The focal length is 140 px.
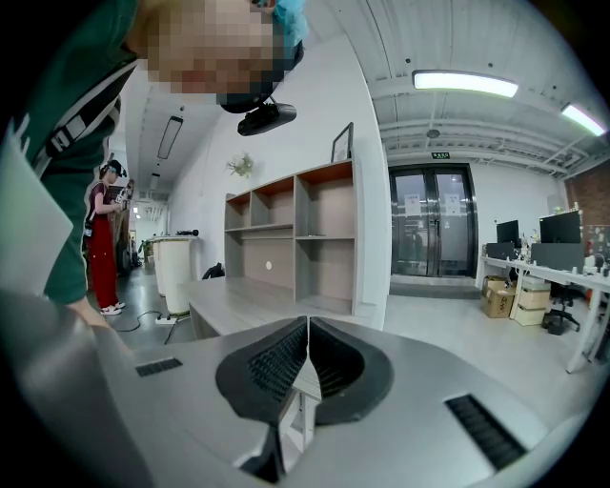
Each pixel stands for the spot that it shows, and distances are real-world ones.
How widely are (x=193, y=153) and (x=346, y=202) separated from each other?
3.202 meters

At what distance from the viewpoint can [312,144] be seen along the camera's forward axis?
703mm

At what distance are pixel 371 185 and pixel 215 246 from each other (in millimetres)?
1408

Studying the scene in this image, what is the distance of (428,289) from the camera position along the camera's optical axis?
2363 mm

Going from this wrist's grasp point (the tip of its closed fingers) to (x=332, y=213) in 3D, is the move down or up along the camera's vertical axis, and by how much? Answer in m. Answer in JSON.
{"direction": "up", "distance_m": 0.195}

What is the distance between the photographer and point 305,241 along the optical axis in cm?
65.3

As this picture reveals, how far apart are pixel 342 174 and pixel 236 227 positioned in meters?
0.815

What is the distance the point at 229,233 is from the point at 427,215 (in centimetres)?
340.9

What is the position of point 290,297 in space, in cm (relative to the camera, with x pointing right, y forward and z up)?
(-8.2, 63.8, -24.9)

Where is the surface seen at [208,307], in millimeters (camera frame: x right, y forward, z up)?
(-401, 484, -255)

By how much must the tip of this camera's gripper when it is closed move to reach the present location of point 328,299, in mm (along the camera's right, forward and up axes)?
(97, 500, -193)

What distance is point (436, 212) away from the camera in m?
2.331

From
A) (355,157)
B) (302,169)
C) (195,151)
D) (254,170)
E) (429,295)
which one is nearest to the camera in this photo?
(355,157)

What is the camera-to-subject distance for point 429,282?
94.40 inches

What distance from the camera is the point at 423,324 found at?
1542mm

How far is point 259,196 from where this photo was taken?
803 mm

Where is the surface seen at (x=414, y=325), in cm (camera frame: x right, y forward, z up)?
(148.3, 157.9, -114.0)

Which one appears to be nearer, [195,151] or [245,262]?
[245,262]

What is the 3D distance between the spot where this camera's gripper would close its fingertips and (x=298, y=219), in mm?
529

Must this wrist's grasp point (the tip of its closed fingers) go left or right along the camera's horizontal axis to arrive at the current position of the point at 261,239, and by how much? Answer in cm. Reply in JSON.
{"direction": "left", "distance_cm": 29.2}

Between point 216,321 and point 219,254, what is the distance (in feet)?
3.290

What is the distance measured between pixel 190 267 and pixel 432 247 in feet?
12.852

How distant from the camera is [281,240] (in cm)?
80.9

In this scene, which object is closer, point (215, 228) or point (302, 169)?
point (302, 169)

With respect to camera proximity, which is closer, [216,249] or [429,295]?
[216,249]

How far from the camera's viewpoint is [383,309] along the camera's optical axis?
53.7 centimetres

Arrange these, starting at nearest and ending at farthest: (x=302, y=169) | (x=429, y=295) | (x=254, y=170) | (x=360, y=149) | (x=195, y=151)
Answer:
(x=360, y=149) < (x=302, y=169) < (x=254, y=170) < (x=195, y=151) < (x=429, y=295)
